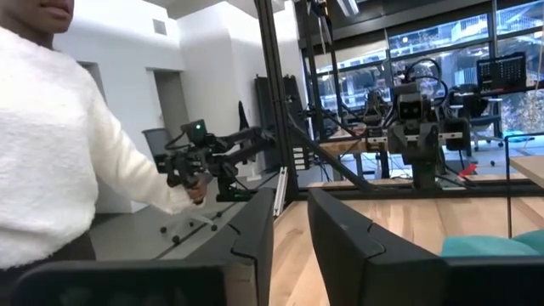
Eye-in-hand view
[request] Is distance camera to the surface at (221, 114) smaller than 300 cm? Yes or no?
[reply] no
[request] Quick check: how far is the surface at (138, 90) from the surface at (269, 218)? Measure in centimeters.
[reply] 471 cm
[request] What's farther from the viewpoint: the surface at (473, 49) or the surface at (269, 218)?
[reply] the surface at (473, 49)
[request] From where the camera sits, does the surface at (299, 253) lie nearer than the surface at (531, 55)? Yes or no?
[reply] yes
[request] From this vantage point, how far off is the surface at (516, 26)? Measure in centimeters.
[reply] 382 cm
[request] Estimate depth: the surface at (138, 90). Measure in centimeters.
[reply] 422 cm
